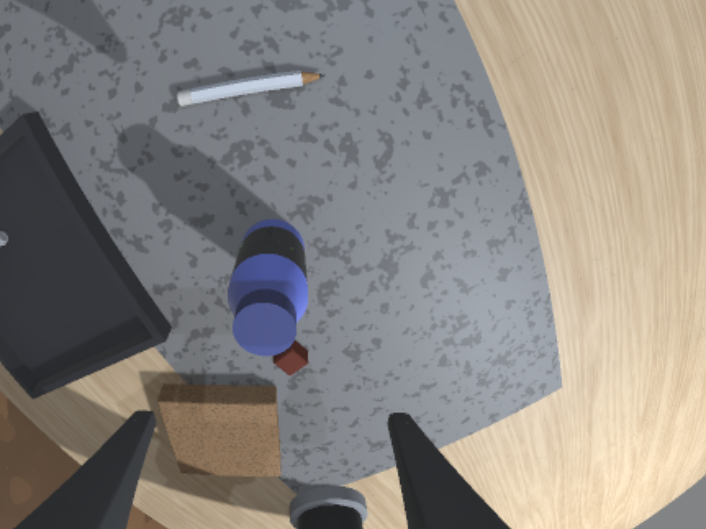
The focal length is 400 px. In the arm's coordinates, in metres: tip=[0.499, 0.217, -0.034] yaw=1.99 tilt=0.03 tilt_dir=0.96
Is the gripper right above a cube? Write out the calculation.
Cube: at (292, 359)
Going straight down, the gripper lands at: (274, 322)
Error right in the image ≈ 0.007 m
Error up in the image ≈ -0.084 m
Image right, in the arm's axes = (cos(yaw), sin(yaw)) = (cos(1.99), sin(1.99)) = (-0.407, 0.913)
Image up, in the arm's axes = (-sin(yaw), cos(yaw)) = (-0.913, -0.407)
Move = error right · image right + error up · image up = 0.007 · (-0.407, 0.913) + (-0.084) · (-0.913, -0.407) = (0.074, 0.041) m
Goal = tip + move = (0.499, 0.217) + (0.074, 0.041) = (0.573, 0.258) m
Length of the move = √(0.074² + 0.041²) = 0.085 m
Lined up (within 0.02 m)? 0.085 ≥ 0.02, so no
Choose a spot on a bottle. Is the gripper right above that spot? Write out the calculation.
Bottle: at (269, 287)
Going straight down, the gripper lands at: (274, 322)
Error right in the image ≈ -0.003 m
Error up in the image ≈ 0.011 m
Image right, in the arm's axes = (cos(yaw), sin(yaw)) = (cos(1.99), sin(1.99)) = (-0.407, 0.913)
Image up, in the arm's axes = (-sin(yaw), cos(yaw)) = (-0.913, -0.407)
Move = error right · image right + error up · image up = -0.003 · (-0.407, 0.913) + 0.011 · (-0.913, -0.407) = (-0.009, -0.007) m
Goal = tip + move = (0.499, 0.217) + (-0.009, -0.007) = (0.490, 0.210) m
Length of the move = √((-0.009)² + (-0.007)²) = 0.011 m
Lined up (within 0.02 m)? 0.011 < 0.02, so yes
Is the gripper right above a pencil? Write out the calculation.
Pencil: at (246, 85)
Going straight down, the gripper lands at: (274, 322)
Error right in the image ≈ -0.018 m
Error up in the image ≈ 0.104 m
Image right, in the arm's axes = (cos(yaw), sin(yaw)) = (cos(1.99), sin(1.99)) = (-0.407, 0.913)
Image up, in the arm's axes = (-sin(yaw), cos(yaw)) = (-0.913, -0.407)
Move = error right · image right + error up · image up = -0.018 · (-0.407, 0.913) + 0.104 · (-0.913, -0.407) = (-0.088, -0.059) m
Goal = tip + move = (0.499, 0.217) + (-0.088, -0.059) = (0.411, 0.158) m
Length of the move = √((-0.088)² + (-0.059)²) = 0.106 m
Lined up (within 0.02 m)? 0.106 ≥ 0.02, so no
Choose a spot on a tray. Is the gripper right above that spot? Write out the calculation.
Tray: at (40, 266)
Going straight down, the gripper lands at: (274, 322)
Error right in the image ≈ -0.190 m
Error up in the image ≈ -0.012 m (measured in the arm's xy plane; from this camera angle, the point appears above the landing spot)
Image right, in the arm's axes = (cos(yaw), sin(yaw)) = (cos(1.99), sin(1.99)) = (-0.407, 0.913)
Image up, in the arm's axes = (-sin(yaw), cos(yaw)) = (-0.913, -0.407)
Move = error right · image right + error up · image up = -0.190 · (-0.407, 0.913) + (-0.012) · (-0.913, -0.407) = (0.088, -0.169) m
Goal = tip + move = (0.499, 0.217) + (0.088, -0.169) = (0.587, 0.048) m
Length of the move = √(0.088² + (-0.169)²) = 0.191 m
Lined up (within 0.02 m)? 0.191 ≥ 0.02, so no
